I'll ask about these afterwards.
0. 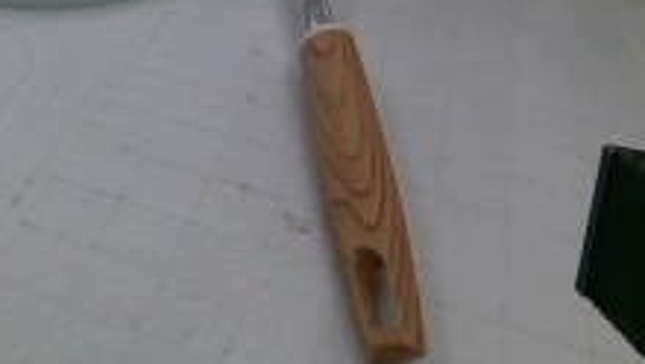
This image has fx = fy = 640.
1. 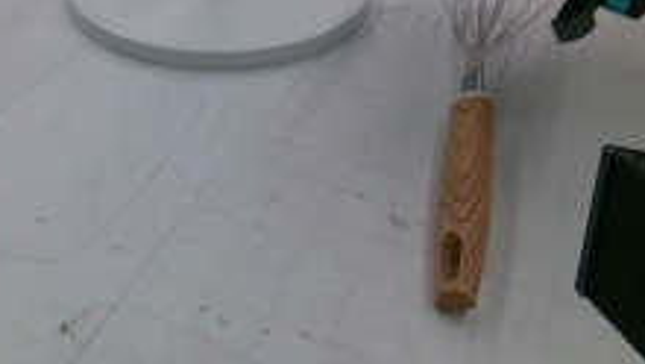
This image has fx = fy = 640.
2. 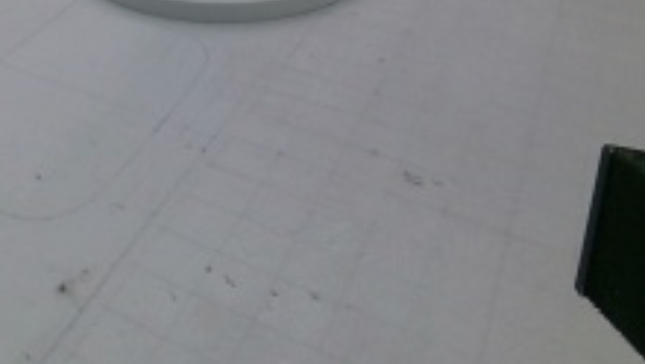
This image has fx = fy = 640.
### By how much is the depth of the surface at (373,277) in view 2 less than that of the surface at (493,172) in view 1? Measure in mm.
84 millimeters

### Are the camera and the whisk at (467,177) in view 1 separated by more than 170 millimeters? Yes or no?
yes

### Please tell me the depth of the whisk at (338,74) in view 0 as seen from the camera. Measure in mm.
around 221 millimeters

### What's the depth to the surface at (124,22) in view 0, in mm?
around 254 millimeters

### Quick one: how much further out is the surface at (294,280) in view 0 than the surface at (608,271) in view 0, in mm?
around 91 millimeters

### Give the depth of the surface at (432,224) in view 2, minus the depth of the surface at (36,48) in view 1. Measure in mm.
-102 millimeters

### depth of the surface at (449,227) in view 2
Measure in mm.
around 263 millimeters

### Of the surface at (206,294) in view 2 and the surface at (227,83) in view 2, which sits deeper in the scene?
the surface at (227,83) in view 2

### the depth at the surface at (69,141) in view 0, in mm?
around 208 millimeters

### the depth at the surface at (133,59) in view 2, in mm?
around 315 millimeters

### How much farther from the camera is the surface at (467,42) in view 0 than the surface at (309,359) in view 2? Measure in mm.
71 millimeters

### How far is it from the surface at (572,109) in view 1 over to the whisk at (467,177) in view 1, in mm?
around 117 millimeters

